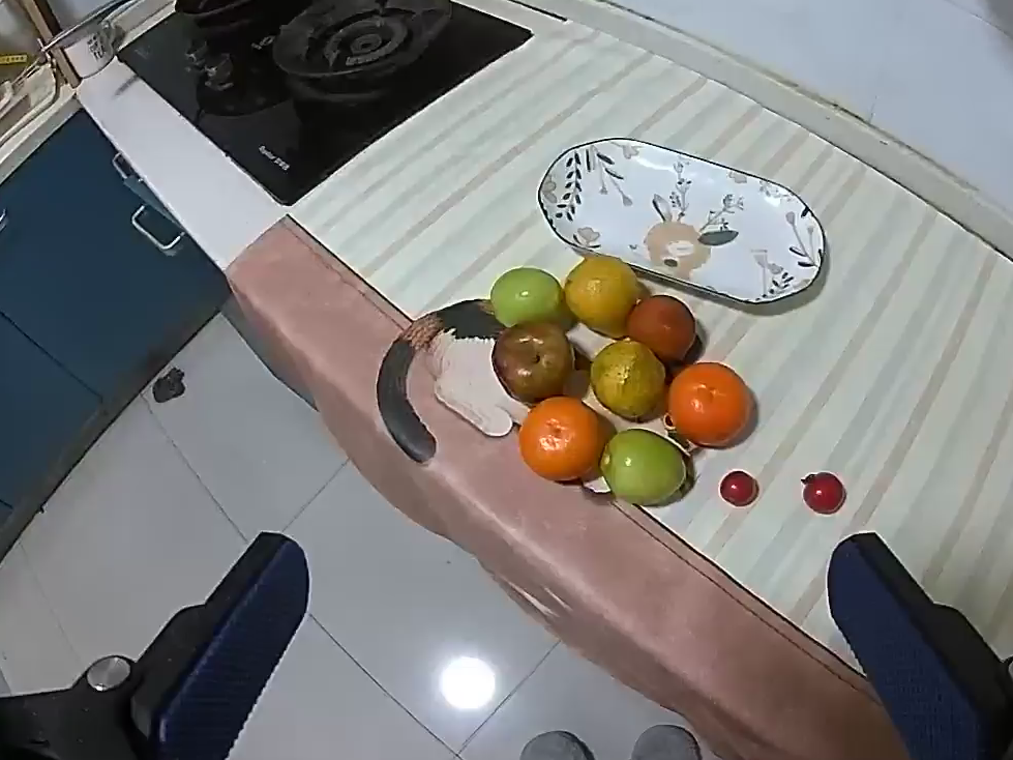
To grasp the green fruit near (644, 468), the gripper must open about 2.5 in.
The real-world length of the oval floral plate comes to approximately 11.0 in.
The green fruit near (644, 468) has a depth from the camera of 17.3 in.
Going straight from the black stove near (288, 132) to the oval floral plate near (730, 234) covers 21.0 in.
The estimated depth of the black stove from the camera is 27.4 in.
